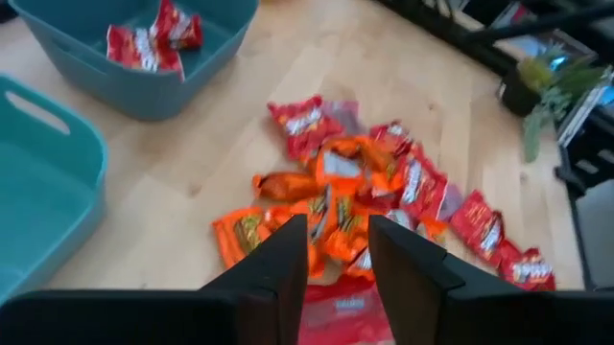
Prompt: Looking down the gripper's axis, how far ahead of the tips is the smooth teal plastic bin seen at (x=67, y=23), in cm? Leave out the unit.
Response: 22.4

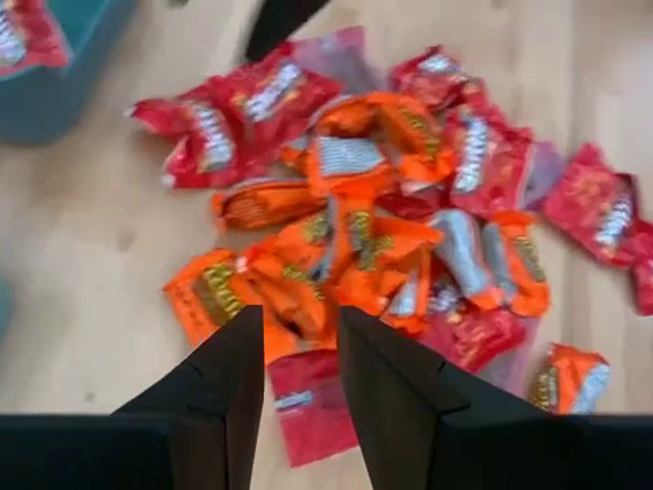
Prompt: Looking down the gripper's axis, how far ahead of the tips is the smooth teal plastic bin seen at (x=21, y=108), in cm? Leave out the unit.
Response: 14.4

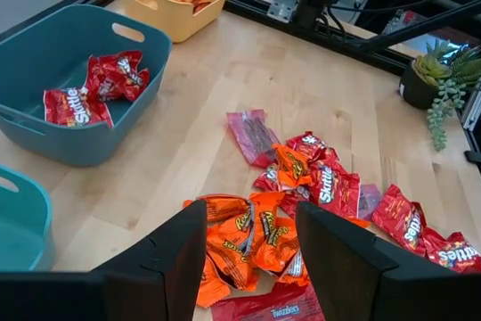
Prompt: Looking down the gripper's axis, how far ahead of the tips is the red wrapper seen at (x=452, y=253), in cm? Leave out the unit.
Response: 18.9

